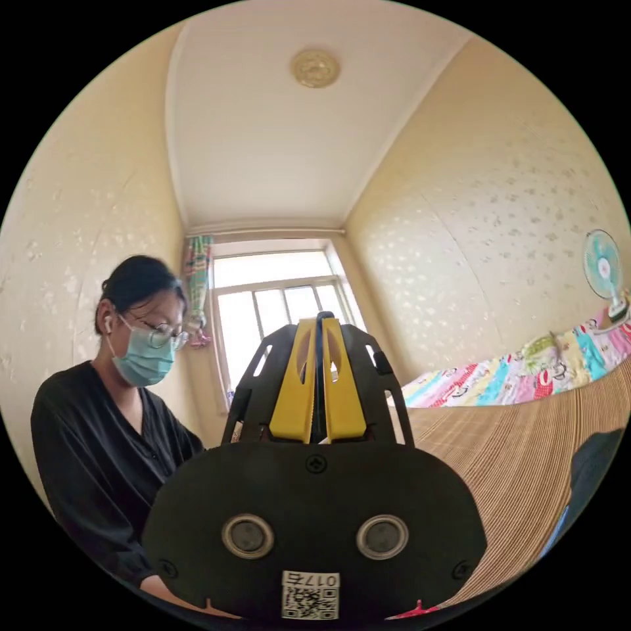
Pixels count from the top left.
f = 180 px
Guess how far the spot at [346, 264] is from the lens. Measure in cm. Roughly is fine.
284 centimetres
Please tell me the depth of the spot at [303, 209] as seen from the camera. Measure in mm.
2563 millimetres
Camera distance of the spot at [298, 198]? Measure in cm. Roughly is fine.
233 centimetres
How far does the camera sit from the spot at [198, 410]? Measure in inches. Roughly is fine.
64 inches
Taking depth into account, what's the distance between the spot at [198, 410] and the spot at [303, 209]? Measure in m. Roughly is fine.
3.05 metres
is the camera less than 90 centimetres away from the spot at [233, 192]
no
